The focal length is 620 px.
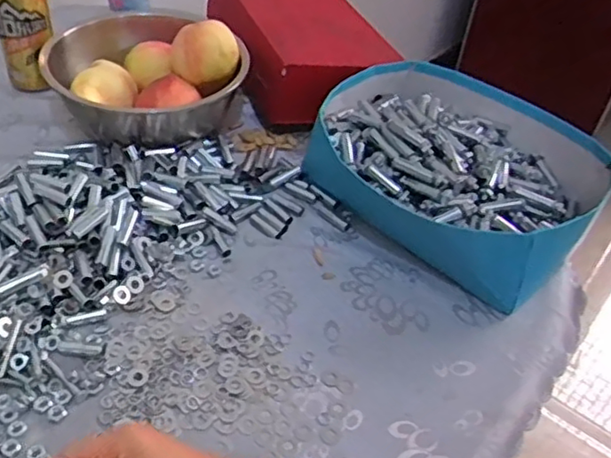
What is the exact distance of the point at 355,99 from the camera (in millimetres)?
724

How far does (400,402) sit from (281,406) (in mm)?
101

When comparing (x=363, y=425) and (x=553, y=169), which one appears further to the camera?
(x=553, y=169)

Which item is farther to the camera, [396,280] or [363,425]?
[396,280]

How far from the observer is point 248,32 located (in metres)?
0.778

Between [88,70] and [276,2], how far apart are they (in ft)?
0.973

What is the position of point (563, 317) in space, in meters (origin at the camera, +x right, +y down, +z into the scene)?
(0.252, 0.086, 0.613)

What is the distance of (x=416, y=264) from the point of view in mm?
642

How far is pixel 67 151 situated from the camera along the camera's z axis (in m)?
0.702

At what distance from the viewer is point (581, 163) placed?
0.693 metres

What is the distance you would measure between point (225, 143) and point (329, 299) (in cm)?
25.6

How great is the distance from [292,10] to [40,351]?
1.885 ft

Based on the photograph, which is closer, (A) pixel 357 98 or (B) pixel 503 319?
(B) pixel 503 319

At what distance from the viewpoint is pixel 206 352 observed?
0.533 meters

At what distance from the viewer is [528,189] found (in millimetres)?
633

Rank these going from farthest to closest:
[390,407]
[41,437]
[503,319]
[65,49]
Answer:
[65,49] → [503,319] → [390,407] → [41,437]

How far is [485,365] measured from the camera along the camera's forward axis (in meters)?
0.562

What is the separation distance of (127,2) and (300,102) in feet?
1.121

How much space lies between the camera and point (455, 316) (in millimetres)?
599

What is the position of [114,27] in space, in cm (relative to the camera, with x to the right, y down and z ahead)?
(-23.4, -24.7, 74.5)

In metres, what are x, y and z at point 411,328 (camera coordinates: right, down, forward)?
(0.100, 0.094, 0.587)

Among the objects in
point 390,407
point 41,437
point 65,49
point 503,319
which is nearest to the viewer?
point 41,437

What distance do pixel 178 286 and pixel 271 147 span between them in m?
0.246
